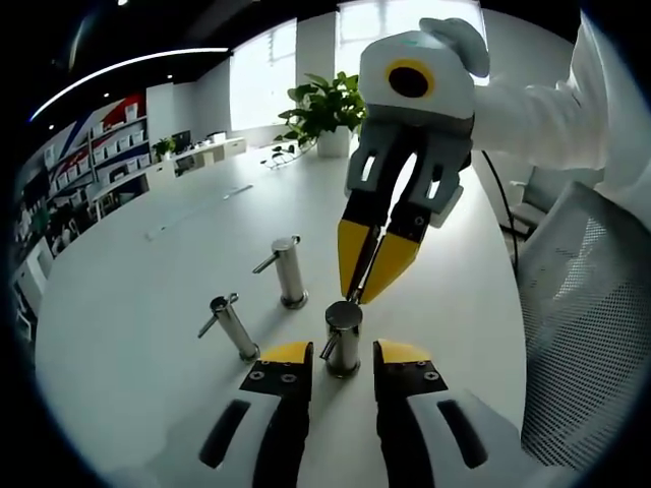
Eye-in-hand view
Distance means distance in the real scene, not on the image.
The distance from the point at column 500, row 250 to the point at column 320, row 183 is 0.411 metres.
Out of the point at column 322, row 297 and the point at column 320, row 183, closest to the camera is the point at column 322, row 297.
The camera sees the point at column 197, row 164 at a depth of 3.179 metres.
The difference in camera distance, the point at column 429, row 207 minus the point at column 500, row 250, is -0.150 metres.
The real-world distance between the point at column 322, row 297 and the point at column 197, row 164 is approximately 4.298 metres.
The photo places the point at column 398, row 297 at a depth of 0.205 metres.
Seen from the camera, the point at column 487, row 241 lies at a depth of 0.292 metres.
